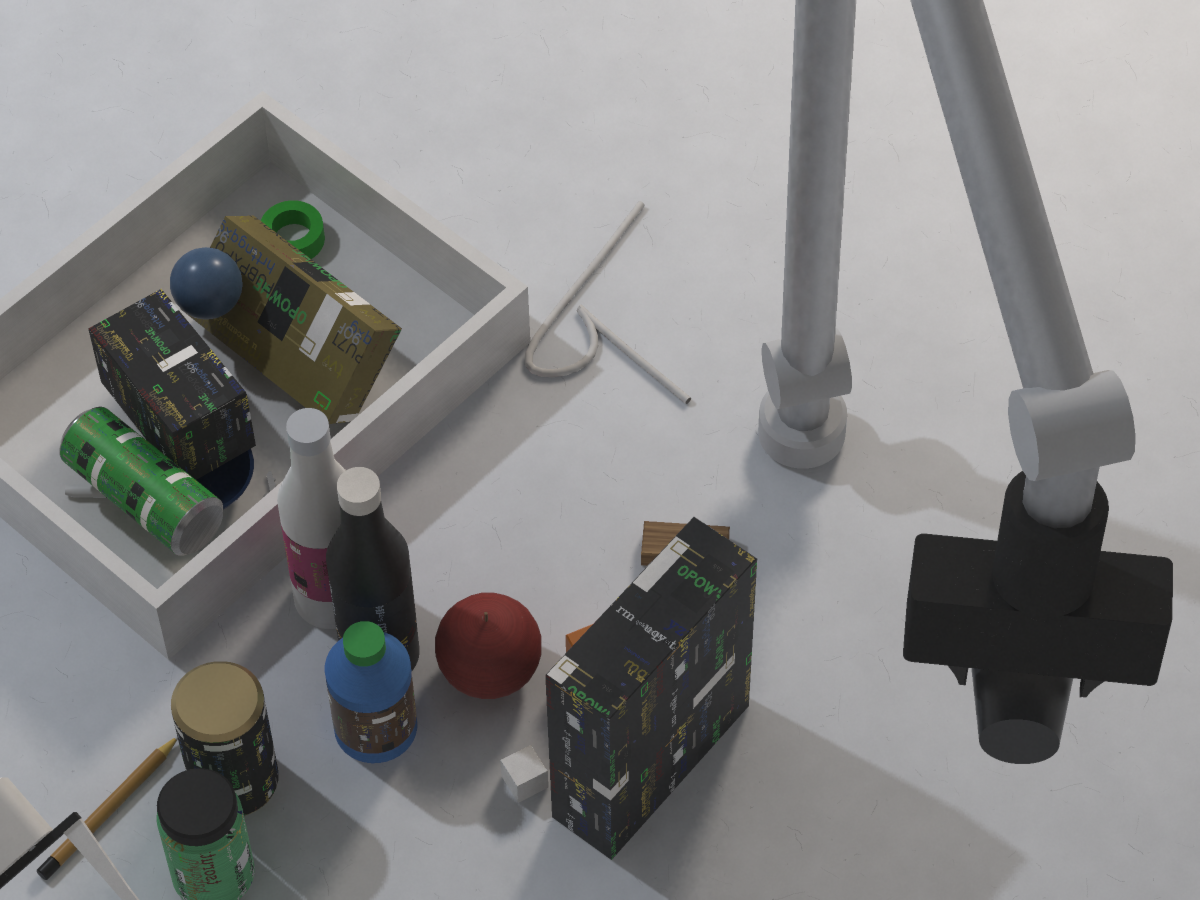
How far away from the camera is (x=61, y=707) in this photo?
243.0cm

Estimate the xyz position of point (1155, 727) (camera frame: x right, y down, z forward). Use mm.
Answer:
(414, 207, 2412)

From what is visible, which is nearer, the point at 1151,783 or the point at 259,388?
the point at 1151,783

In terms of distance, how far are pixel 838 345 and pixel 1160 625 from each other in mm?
593

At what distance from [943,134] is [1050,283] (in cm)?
92.2

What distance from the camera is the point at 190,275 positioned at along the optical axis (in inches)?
99.40

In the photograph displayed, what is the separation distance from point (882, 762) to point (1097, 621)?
19.50 inches

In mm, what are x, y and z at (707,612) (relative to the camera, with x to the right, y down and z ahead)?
(74, 112, 2227)

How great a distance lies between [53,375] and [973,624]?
944mm

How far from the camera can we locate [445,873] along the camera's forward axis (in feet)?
7.710

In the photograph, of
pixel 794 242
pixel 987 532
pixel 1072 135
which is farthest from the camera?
pixel 1072 135

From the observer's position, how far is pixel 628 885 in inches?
92.25

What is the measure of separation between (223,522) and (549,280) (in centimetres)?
34.4

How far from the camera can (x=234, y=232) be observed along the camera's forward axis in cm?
256.9

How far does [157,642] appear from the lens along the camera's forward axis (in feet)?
8.016

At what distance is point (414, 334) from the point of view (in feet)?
8.585

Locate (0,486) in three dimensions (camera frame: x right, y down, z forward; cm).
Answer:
(-45.7, 2.8, 247.1)

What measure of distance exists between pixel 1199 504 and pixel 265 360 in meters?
0.741

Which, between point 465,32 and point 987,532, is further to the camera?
point 465,32

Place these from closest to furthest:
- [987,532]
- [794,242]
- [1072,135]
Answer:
1. [794,242]
2. [987,532]
3. [1072,135]

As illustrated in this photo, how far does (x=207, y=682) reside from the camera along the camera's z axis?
2301mm

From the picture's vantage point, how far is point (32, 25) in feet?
9.217
